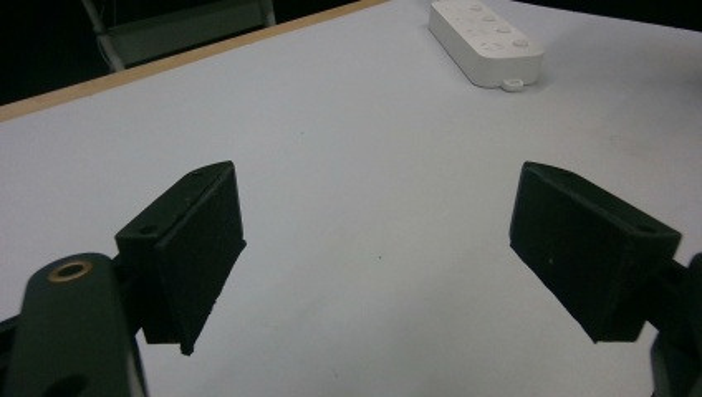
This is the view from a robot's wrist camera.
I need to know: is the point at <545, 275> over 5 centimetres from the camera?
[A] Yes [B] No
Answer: [A] Yes
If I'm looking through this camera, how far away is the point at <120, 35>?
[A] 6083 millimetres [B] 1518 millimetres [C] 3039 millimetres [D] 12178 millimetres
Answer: [B] 1518 millimetres
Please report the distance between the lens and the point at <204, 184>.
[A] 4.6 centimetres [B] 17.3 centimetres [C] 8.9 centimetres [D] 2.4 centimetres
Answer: [C] 8.9 centimetres
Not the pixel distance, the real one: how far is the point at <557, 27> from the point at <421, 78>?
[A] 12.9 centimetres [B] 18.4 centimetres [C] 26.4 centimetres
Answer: [C] 26.4 centimetres
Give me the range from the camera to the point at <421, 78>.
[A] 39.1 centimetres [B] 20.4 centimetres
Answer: [A] 39.1 centimetres
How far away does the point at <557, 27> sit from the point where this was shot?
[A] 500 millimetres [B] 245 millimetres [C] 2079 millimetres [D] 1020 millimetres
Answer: [A] 500 millimetres
